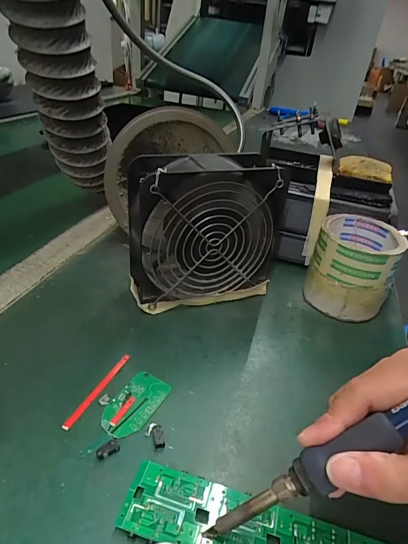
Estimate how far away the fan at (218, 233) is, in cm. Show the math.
Edge pixels: (128, 217), (282, 217)
Actual size ≈ 16.2 cm
Size in the image = 282 − 128 = 154 px
Focal length ≈ 360 px
Distance = focal length × actual size / size in the image = 360 × 16.2 / 154 = 37.9 cm
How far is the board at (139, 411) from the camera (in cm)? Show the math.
Edge pixels: (159, 379), (108, 434)
Actual size ≈ 6.0 cm
Size in the image = √((159 − 108)² + (434 − 379)²) = 75 px
Distance = focal length × actual size / size in the image = 360 × 6.0 / 75 = 28.8 cm
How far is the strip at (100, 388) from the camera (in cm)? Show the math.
Edge pixels: (129, 355), (63, 429)
Actual size ≈ 8.1 cm
Size in the image = √((129 − 63)² + (429 − 355)²) = 99 px
Distance = focal length × actual size / size in the image = 360 × 8.1 / 99 = 29.5 cm
